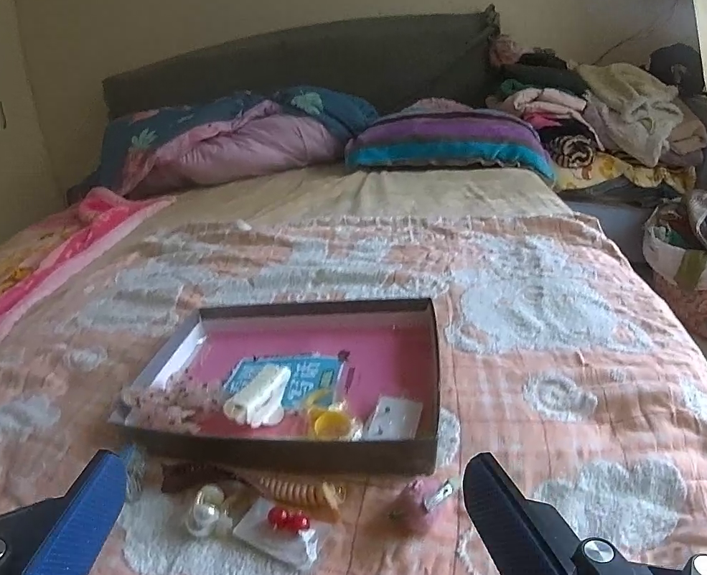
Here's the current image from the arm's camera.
Point (x=46, y=70) sits 218.5 cm from the camera.
Along the camera's viewing axis, point (x=327, y=340) is 51.3 cm out.
The direct distance between point (x=492, y=23) and point (x=621, y=419) works out to 208.8 cm.
Point (x=451, y=543) is at a depth of 27.0 cm.
